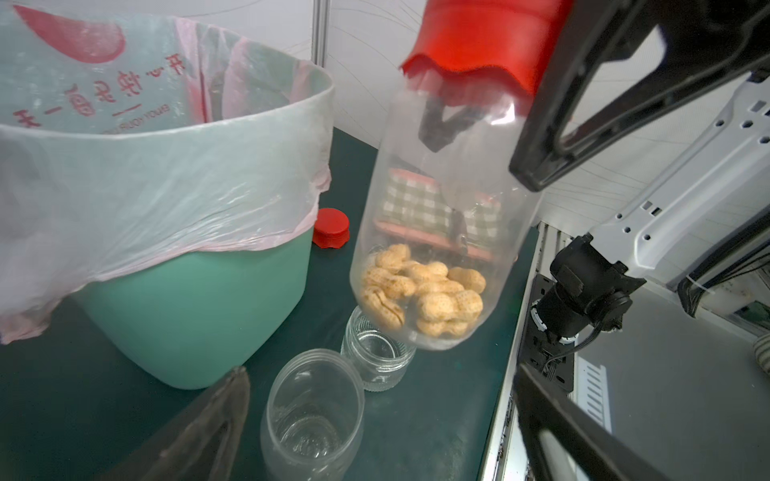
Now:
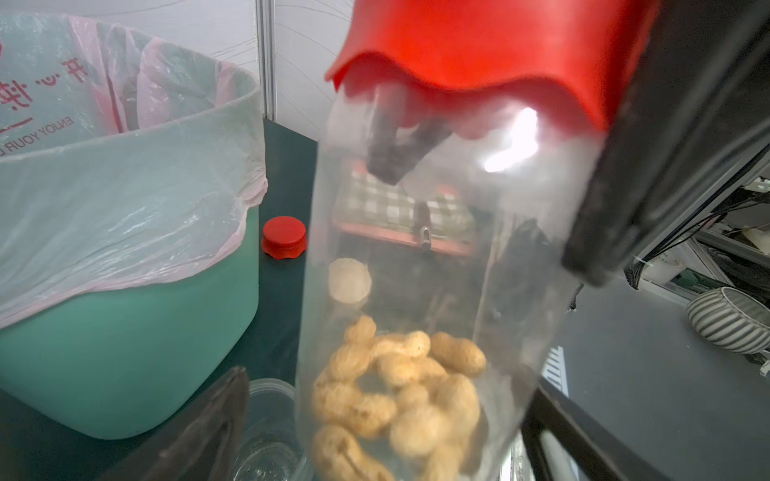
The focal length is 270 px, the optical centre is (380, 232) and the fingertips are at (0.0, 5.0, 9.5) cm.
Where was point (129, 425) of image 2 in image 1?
[193, 377]
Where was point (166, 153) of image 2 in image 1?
[266, 137]
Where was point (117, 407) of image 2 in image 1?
[189, 359]
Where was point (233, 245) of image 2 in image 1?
[308, 224]
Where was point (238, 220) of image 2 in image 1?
[312, 202]
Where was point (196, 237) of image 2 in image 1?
[278, 214]
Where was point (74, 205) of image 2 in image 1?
[199, 174]
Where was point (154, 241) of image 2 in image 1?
[247, 213]
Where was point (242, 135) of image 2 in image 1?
[319, 126]
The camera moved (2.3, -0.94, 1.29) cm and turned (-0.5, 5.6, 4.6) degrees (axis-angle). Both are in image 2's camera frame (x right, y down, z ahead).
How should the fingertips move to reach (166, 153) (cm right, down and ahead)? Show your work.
Same point in image 1: (266, 137)
Lens distortion: small
With the camera's turn undone = (266, 137) rotated by (0.5, -5.6, -4.6) degrees = (225, 141)
Disparity in x = 225 − 166 = 59 px
Pixels from centre = 225 − 380 = -155 px
Depth = (focal length × move right − pixels from centre × move ahead) ÷ disparity = (270 × 2.3 − (-155) × 1.29) ÷ 59 = (621 − (-199.95)) ÷ 59 = 820.95 ÷ 59 = 13.9 cm
Right of the camera ≈ -11.0 cm
Down from the camera ≈ -3.8 cm
From the fingertips = (right, down, depth) − fingertips = (-11.0, -3.8, 13.9) − (0.0, 5.0, 9.5) = (-11.0, -8.8, 4.4) cm
Between the fingers? no
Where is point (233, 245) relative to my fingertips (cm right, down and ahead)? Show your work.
Same point in image 1: (308, 224)
Lens distortion: small
With the camera's turn undone = (308, 224) rotated by (0.5, -5.6, -4.6) degrees = (278, 228)
Disparity in x = 278 − 233 = 45 px
Pixels from centre = 278 − 380 = -102 px
Depth = (focal length × move right − pixels from centre × move ahead) ÷ disparity = (270 × 2.3 − (-102) × 1.29) ÷ 45 = (621 − (-131.58)) ÷ 45 = 752.58 ÷ 45 = 16.7 cm
Right of the camera = (x − centre x) × depth ÷ focal length = (233 − 380) × 16.7 ÷ 270 = -9.1 cm
Down from the camera = (y − centre y) × depth ÷ focal length = (245 − 232) × 16.7 ÷ 270 = 0.8 cm
From the fingertips = (right, down, depth) − fingertips = (-9.1, 0.8, 16.7) − (0.0, 5.0, 9.5) = (-9.1, -4.2, 7.2) cm
Between the fingers? no
